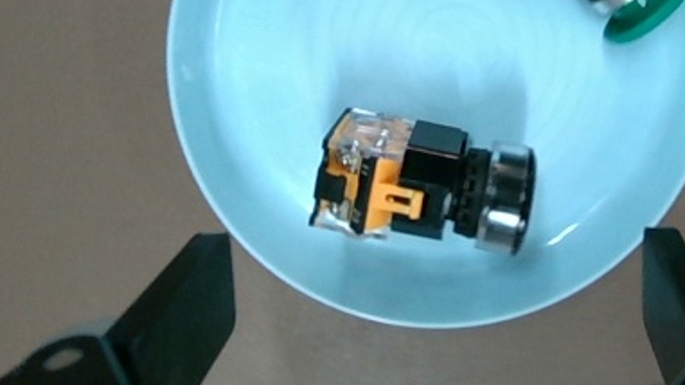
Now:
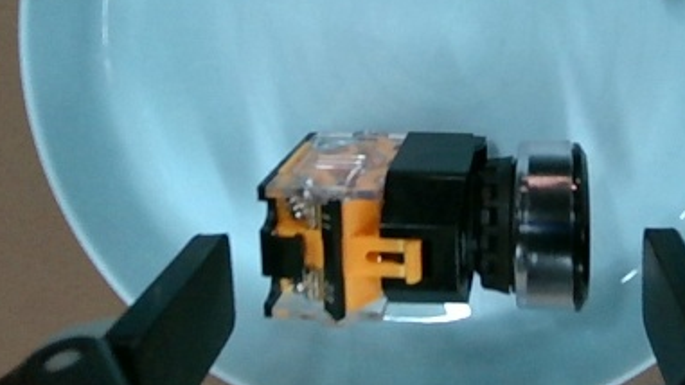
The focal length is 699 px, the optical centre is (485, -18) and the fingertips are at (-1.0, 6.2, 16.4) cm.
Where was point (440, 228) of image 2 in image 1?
[436, 187]
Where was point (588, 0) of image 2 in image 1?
[555, 52]
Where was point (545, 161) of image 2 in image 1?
[510, 156]
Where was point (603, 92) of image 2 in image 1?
[553, 115]
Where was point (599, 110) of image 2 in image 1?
[549, 127]
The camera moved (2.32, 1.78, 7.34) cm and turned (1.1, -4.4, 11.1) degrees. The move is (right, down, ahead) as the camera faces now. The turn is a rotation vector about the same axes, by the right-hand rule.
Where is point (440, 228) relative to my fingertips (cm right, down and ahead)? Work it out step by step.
Same point in image 1: (436, 187)
Lens distortion: small
With the camera's turn undone = (436, 187) rotated by (-1.1, 4.4, -11.1) degrees = (531, 202)
Parallax in x = 531 − 440 = 91 px
Pixels from centre = 531 − 485 = 46 px
Depth = (focal length × move right − pixels from centre × move ahead) ÷ parallax = (699 × 2.32 − 46 × 7.34) ÷ 91 = (1621.68 − 337.64) ÷ 91 = 1284.04 ÷ 91 = 14.1 cm
Right of the camera = (x − centre x) × depth ÷ focal length = (440 − 485) × 14.1 ÷ 699 = -0.9 cm
Down from the camera = (y − centre y) × depth ÷ focal length = (228 − (-18)) × 14.1 ÷ 699 = 5.0 cm
Offset = (right, down, depth) − fingertips = (-0.9, 5.0, 14.1) − (-1.0, 6.2, 16.4) = (0.1, -1.2, -2.3) cm
Would the fingertips close on that exact spot? maybe
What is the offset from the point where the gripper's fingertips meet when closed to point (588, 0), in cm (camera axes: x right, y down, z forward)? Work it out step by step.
Same point in image 1: (555, 52)
Lens distortion: small
With the camera's turn undone = (555, 52) rotated by (-1.1, 4.4, -11.1) degrees = (623, 46)
Parallax in y = 46 − 0 = 46 px
Pixels from centre = 46 − (-18) = 64 px
Depth = (focal length × move down − pixels from centre × move ahead) ÷ parallax = (699 × 1.78 − 64 × 7.34) ÷ 46 = (1244.22 − 469.76) ÷ 46 = 774.46 ÷ 46 = 16.8 cm
Right of the camera = (x − centre x) × depth ÷ focal length = (588 − 485) × 16.8 ÷ 699 = 2.5 cm
Down from the camera = (y − centre y) × depth ÷ focal length = (0 − (-18)) × 16.8 ÷ 699 = 0.4 cm
Offset = (right, down, depth) − fingertips = (2.5, 0.4, 16.8) − (-1.0, 6.2, 16.4) = (3.5, -5.8, 0.4) cm
Would the fingertips close on that exact spot? no
